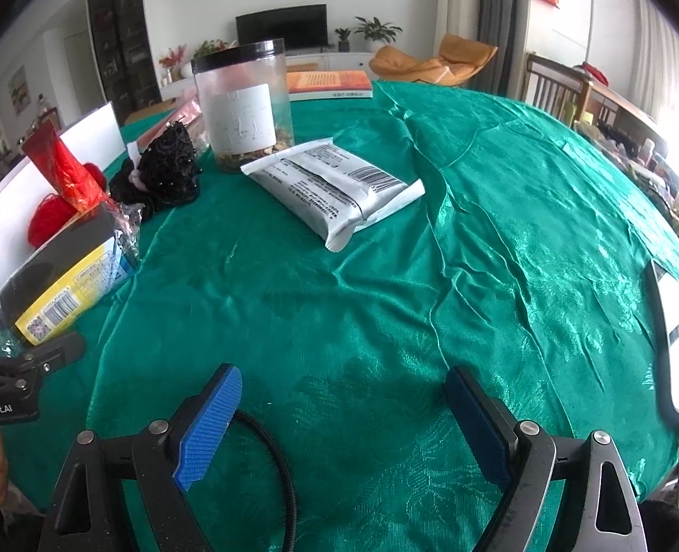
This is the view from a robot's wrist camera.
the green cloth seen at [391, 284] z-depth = 0.15 m
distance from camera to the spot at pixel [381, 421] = 0.10 m
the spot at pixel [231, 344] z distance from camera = 0.13 m
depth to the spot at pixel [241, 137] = 0.21 m
